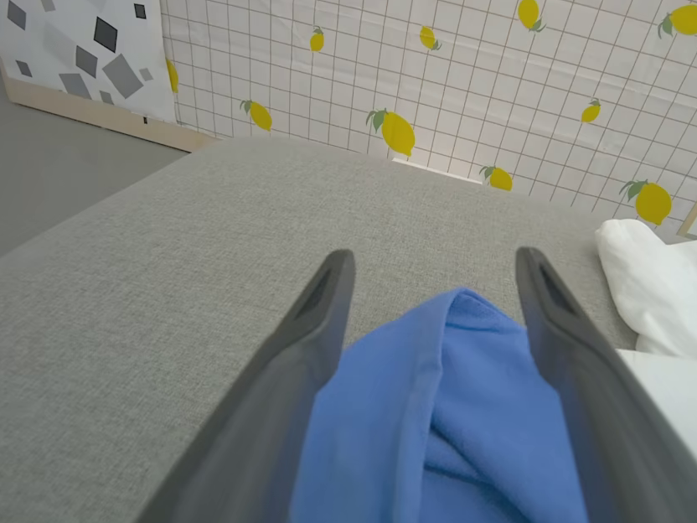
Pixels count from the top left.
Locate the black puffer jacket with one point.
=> I can't see the black puffer jacket here.
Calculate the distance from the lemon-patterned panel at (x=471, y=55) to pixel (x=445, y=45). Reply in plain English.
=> distance from the lemon-patterned panel at (x=471, y=55) to pixel (x=445, y=45) is roughly 5.6 centimeters
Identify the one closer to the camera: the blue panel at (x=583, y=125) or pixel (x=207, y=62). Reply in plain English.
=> I can't see the blue panel here.
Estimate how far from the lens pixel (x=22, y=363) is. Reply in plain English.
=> Measured from the camera, pixel (x=22, y=363) is 22.1 centimeters away.
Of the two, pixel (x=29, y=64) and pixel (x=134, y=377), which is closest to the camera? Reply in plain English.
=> Of pixel (x=29, y=64) and pixel (x=134, y=377), the shallower in depth is pixel (x=134, y=377).
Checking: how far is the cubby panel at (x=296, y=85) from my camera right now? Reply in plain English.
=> No cubby panel in view, so I can't say.
